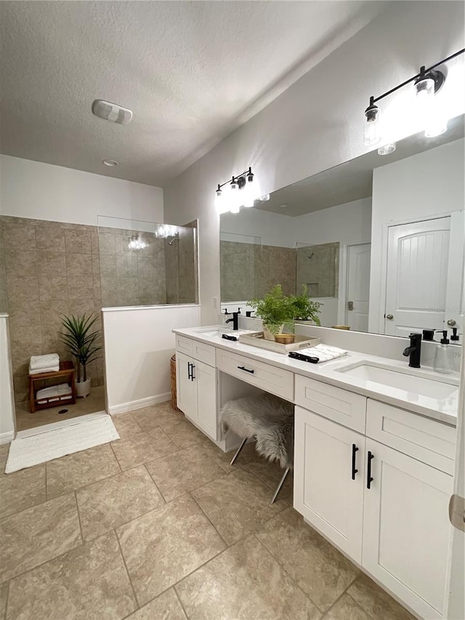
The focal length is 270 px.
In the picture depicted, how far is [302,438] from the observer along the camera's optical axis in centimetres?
133

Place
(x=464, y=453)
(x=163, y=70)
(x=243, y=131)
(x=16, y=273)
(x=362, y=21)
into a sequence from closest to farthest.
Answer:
(x=464, y=453)
(x=362, y=21)
(x=163, y=70)
(x=243, y=131)
(x=16, y=273)

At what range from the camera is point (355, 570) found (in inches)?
47.5

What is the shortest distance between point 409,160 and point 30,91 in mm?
2488

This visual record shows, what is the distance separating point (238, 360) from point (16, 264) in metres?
2.78

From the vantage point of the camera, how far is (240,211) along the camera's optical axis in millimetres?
2445

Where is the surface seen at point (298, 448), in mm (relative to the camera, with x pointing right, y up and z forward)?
(328, -688, 1358)

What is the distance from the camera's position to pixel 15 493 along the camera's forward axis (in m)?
1.67

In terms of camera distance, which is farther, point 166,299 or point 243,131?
point 166,299

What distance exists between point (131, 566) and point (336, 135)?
98.2 inches

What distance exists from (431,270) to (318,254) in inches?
27.2

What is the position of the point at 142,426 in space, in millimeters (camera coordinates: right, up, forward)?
(-818, -1060, 2484)

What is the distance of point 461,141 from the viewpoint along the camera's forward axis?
1189 millimetres

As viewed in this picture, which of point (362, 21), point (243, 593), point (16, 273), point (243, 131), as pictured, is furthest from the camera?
point (16, 273)

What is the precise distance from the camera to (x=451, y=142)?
4.07 feet

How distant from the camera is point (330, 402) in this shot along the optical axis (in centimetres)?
118

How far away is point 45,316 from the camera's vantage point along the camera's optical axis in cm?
312

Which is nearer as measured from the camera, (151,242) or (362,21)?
(362,21)

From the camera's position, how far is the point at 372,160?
1.50m

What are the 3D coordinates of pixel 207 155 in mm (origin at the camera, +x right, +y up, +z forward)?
(-257, 1576, 2789)

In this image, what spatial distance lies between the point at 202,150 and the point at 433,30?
78.1 inches

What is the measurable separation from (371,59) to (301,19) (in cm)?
43

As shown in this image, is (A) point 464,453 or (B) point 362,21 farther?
(B) point 362,21
